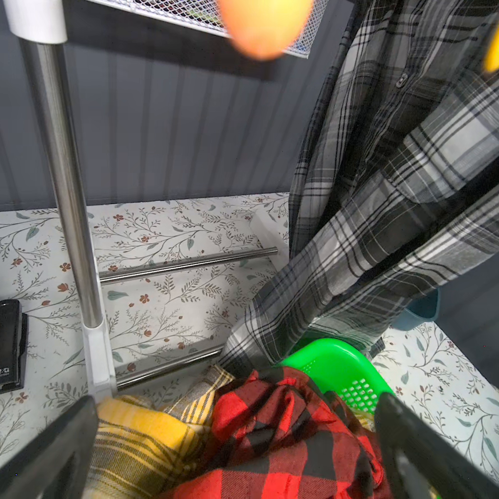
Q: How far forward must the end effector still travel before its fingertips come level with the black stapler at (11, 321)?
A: That'd be 21.3 cm.
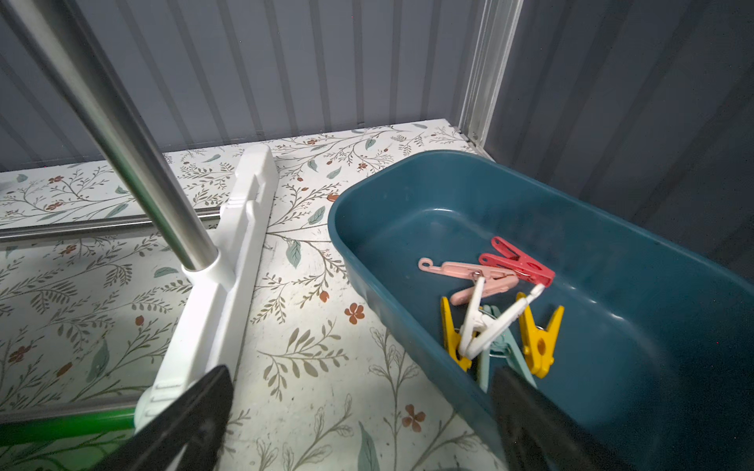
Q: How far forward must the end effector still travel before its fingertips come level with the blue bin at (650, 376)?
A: That'd be 5.2 cm.
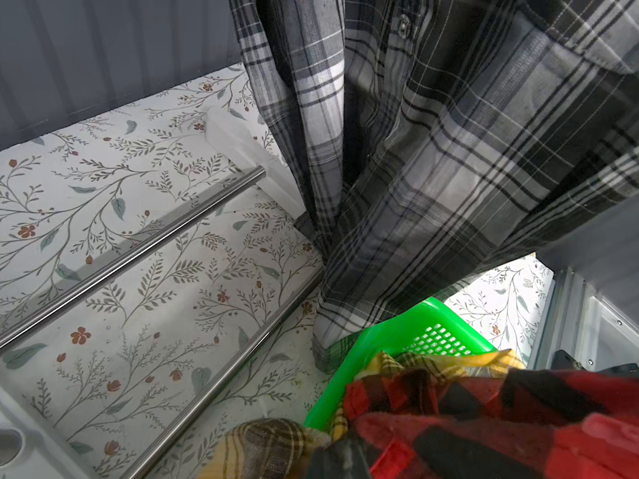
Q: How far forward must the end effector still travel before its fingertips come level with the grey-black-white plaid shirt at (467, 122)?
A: That'd be 14.4 cm.
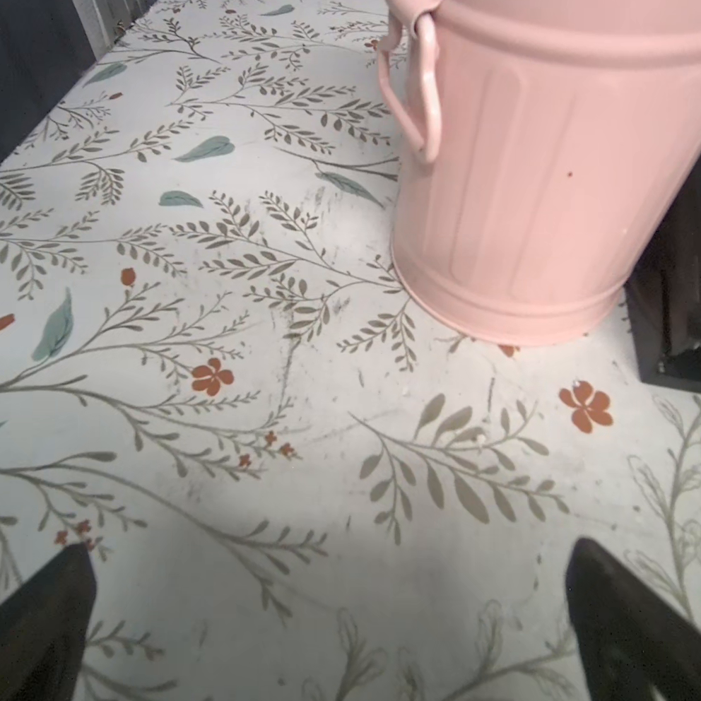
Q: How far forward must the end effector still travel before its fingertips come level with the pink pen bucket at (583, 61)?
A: That'd be 4.8 cm.
